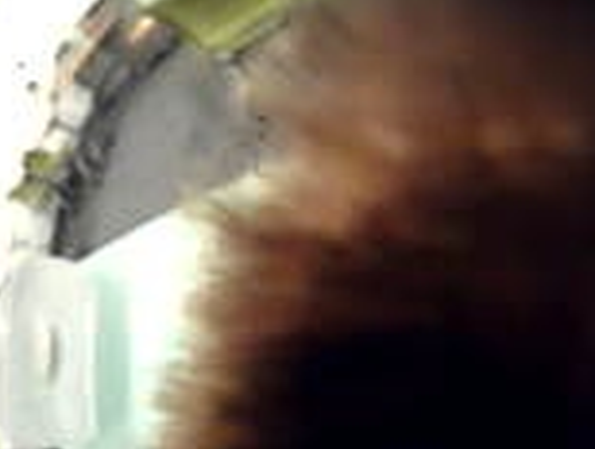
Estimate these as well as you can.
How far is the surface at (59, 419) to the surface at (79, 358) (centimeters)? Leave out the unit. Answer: 10.8
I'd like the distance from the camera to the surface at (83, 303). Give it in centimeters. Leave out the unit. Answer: 41.4
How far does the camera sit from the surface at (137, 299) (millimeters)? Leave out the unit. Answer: 388
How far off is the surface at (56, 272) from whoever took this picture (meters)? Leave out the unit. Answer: 0.390
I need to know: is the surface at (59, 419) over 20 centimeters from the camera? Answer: yes
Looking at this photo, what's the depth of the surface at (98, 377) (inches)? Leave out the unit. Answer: 15.0
